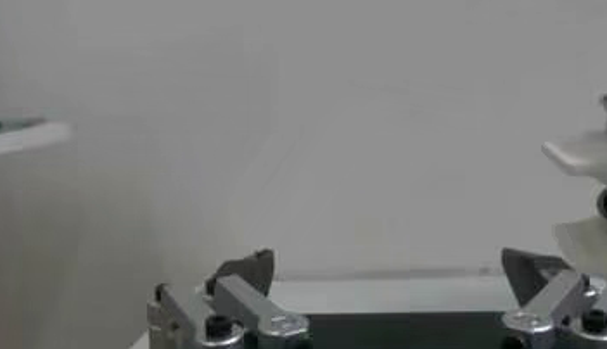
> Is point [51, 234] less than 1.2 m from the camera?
yes
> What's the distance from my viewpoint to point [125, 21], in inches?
27.9 in.
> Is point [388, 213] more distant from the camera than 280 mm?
yes
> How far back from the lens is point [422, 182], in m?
The depth is 0.662 m.
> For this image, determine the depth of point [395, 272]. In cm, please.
Point [395, 272] sits about 68.7 cm away.
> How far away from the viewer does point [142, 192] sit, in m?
Roughly 0.744 m.
